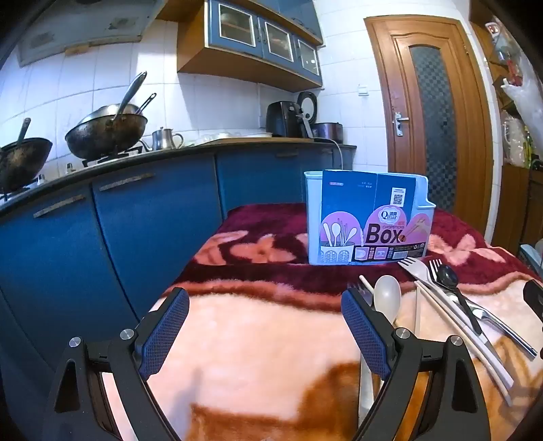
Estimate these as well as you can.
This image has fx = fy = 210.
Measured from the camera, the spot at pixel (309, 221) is 26.1cm away.
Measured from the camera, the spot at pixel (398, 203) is 21.7cm away.
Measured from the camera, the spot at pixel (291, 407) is 9.9cm away.
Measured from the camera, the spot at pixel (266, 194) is 81.8cm away.
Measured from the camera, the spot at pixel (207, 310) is 20.0cm away.
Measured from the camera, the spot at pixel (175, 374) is 12.4cm away.
